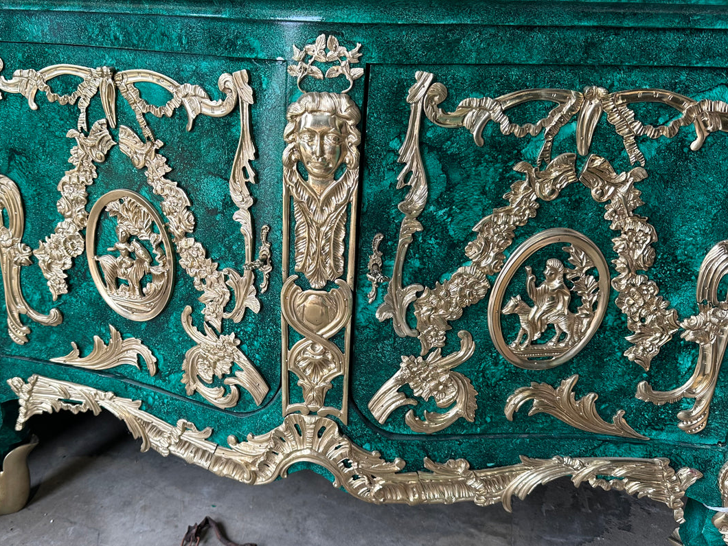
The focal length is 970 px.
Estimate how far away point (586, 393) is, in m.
1.387
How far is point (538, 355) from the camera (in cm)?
136.6
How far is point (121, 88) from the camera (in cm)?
136.1
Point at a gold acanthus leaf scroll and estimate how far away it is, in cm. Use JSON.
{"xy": [356, 459], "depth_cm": 143.1}
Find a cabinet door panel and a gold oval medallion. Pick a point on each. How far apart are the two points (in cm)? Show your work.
Cabinet door panel: at (125, 214), depth ≈ 143.3 cm
Gold oval medallion: at (550, 301), depth ≈ 133.8 cm
Gap across the image ≈ 61.5 cm
Depth gap = 143.3 - 133.8 = 9.5 cm
Distance = √(gap across the image² + depth gap²) = √(61.5² + 9.5²) = 62.2 cm
